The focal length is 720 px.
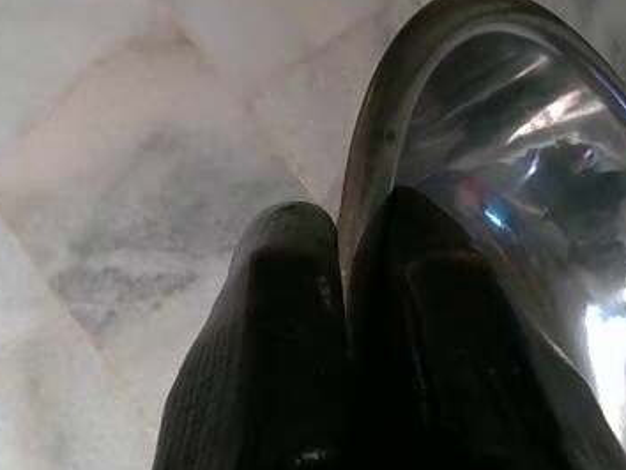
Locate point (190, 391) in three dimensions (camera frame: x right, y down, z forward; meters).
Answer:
(-0.012, 0.016, 0.073)

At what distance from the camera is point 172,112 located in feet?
2.266

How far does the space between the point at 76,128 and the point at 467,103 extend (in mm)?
604

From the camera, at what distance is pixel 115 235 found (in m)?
0.680

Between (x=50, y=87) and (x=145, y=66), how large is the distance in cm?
9.6

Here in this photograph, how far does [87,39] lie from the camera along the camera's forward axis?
69.4 cm

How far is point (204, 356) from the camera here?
75 millimetres

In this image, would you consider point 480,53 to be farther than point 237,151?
No

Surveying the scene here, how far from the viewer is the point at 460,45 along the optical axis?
0.124 metres

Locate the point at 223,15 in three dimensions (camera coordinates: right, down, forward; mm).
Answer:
(-90, -222, 703)

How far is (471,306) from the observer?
0.220ft

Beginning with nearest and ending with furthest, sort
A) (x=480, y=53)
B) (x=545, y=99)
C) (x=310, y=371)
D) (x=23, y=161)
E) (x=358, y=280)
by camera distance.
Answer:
(x=310, y=371) → (x=358, y=280) → (x=480, y=53) → (x=545, y=99) → (x=23, y=161)

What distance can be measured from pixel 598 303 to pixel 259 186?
0.524 metres

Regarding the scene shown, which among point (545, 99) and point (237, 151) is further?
point (237, 151)

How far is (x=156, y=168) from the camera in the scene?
68.6 cm

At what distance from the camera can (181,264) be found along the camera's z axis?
2.232 feet

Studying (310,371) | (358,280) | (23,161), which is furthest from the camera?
(23,161)

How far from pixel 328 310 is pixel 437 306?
1.1 centimetres

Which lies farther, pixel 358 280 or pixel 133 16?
pixel 133 16

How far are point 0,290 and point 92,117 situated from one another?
0.611 feet

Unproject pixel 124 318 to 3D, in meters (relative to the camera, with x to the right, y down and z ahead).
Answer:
(-0.177, 0.078, 0.675)

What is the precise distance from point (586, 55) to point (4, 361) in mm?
632

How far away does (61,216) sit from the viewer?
679mm
